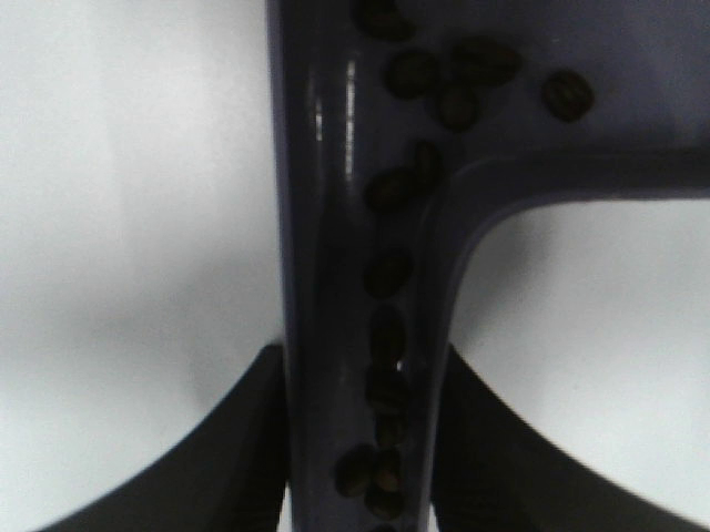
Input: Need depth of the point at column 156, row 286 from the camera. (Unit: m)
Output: approx. 0.110 m
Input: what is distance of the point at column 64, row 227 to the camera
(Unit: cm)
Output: approx. 10.4 cm
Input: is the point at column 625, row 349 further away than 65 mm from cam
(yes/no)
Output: yes
